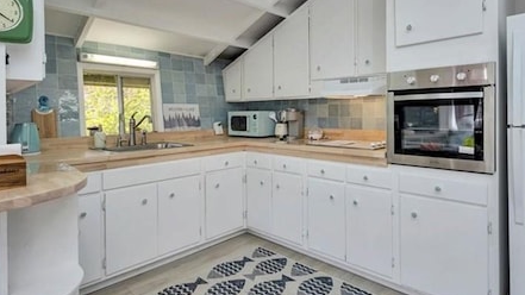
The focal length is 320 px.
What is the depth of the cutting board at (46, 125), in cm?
261.7
